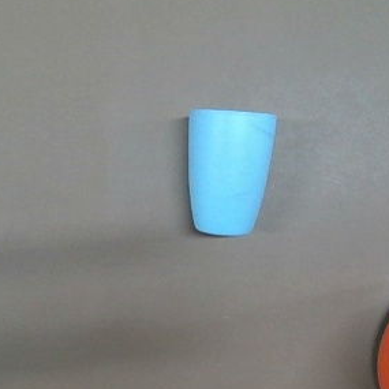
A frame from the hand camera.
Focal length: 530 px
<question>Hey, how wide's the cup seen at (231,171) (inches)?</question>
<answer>2.8in</answer>
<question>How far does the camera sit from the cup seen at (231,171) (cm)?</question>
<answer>44.5cm</answer>
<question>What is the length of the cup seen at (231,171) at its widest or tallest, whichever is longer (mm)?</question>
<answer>107mm</answer>
